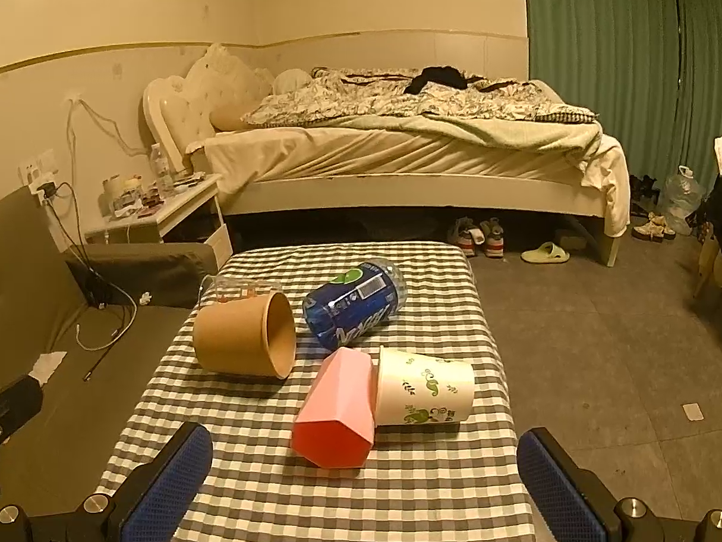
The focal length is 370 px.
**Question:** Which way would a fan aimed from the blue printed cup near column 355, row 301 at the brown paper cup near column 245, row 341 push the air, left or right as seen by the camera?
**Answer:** left

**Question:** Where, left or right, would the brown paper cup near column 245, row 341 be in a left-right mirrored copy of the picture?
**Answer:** right

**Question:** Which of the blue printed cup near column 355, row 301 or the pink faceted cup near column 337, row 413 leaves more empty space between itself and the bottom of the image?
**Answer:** the blue printed cup

